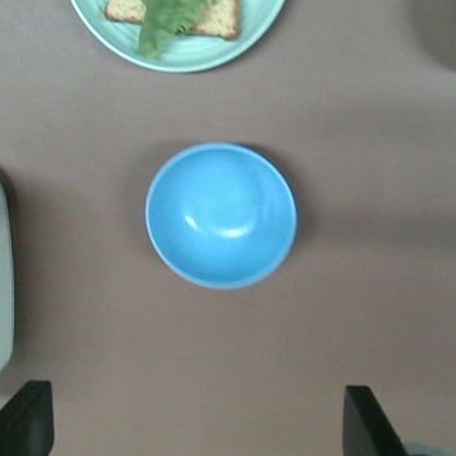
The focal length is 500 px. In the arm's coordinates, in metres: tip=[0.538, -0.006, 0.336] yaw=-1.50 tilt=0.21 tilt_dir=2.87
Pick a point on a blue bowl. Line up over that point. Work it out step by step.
Blue bowl: pixel (221, 212)
Spot straight below the gripper: (242, 193)
Offset right in the picture ≈ -0.021 m
Offset up in the picture ≈ -0.020 m
Picture right, in the arm's axes = (cos(yaw), sin(yaw)) = (cos(-1.50), sin(-1.50)) = (0.071, -0.997)
Picture up, in the arm's axes = (-sin(yaw), cos(yaw)) = (0.997, 0.071)
Move = offset right · picture right + offset up · picture up = -0.021 · (0.071, -0.997) + (-0.020) · (0.997, 0.071) = (-0.021, 0.020) m
Goal = tip + move = (0.538, -0.006) + (-0.021, 0.020) = (0.517, 0.014) m
Distance to move = √((-0.021)² + 0.020²) = 0.029 m
Lined up already (within 0.02 m)? 0.029 ≥ 0.02, so no
